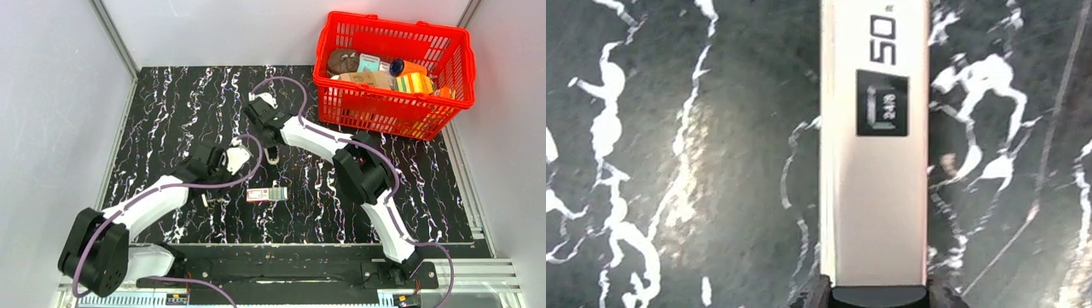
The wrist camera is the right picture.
Prompt: For this frame, decide whether the end effector is aligned with the white stapler bar at pixel (878, 140) to within 2.1 centimetres.
Response: nope

Prompt: How much further along its pointing direction must the tool tip go to reach the level of the white stapler bar at pixel (878, 140)? Use cm.
Response: 1.8 centimetres

